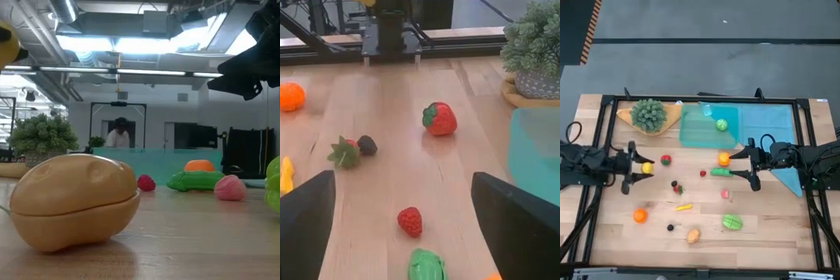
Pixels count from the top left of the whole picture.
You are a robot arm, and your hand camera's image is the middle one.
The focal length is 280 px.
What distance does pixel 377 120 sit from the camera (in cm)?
42.8

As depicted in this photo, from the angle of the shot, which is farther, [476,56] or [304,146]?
[476,56]

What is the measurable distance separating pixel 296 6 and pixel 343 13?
0.97 meters

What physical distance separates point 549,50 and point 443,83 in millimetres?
183

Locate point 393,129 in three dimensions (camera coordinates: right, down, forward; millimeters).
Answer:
(-40, -15, 411)

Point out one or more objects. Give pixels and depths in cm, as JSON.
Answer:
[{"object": "raspberry", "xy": [409, 221], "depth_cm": 26.8}]

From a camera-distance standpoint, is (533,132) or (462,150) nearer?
(533,132)

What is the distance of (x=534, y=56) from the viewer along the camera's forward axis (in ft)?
1.31

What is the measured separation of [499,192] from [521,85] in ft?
1.29

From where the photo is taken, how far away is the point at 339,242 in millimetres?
261

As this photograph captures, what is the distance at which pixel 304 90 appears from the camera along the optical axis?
19.70 inches

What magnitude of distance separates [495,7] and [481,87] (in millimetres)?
3827

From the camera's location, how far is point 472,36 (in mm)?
676

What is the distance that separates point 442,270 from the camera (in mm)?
226

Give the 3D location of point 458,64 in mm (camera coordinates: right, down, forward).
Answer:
(77, -155, 596)

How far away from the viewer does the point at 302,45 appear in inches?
23.84

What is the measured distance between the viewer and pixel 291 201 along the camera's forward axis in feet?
0.24

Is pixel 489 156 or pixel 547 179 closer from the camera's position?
pixel 547 179
